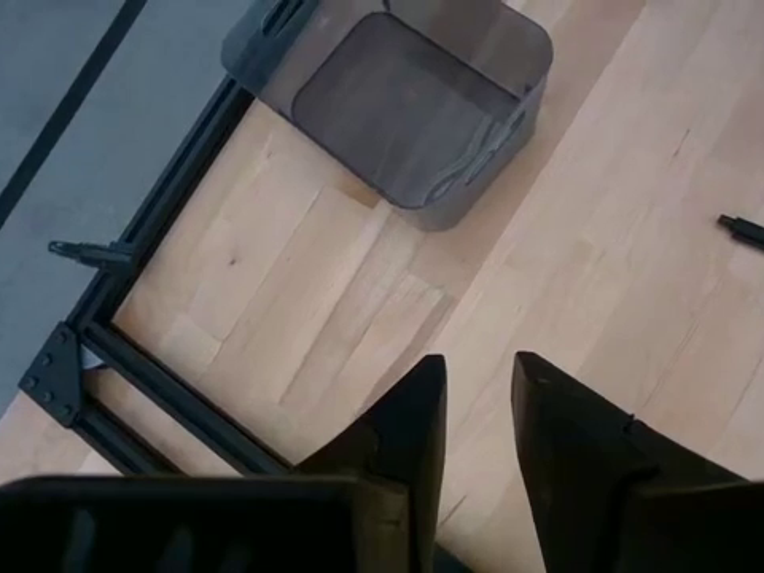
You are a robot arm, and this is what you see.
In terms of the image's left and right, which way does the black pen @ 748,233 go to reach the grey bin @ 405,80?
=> Left.
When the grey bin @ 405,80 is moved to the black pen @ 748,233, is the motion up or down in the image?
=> Down.
